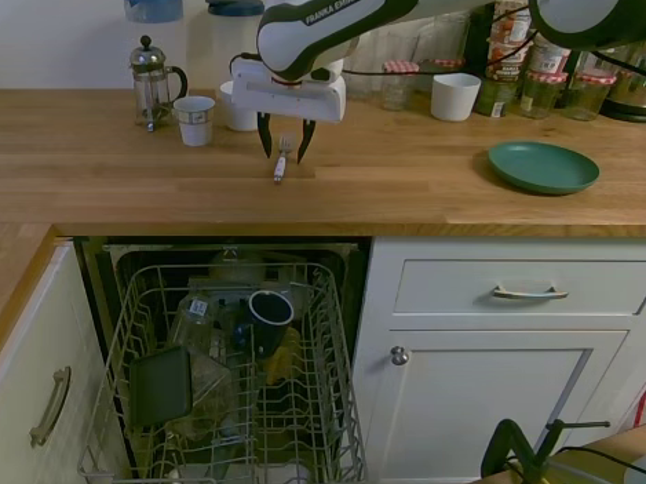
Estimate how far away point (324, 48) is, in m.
0.695
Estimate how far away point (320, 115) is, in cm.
93.4
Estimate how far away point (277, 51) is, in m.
0.731
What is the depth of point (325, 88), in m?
0.889
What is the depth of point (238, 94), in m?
0.957
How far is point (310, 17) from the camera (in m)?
0.681
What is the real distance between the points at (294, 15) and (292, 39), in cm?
2.8
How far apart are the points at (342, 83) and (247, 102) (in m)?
0.170
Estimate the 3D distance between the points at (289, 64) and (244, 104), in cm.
24.2
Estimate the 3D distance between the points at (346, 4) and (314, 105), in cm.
28.4
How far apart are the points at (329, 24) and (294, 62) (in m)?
0.076
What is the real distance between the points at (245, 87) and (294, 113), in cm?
9.5
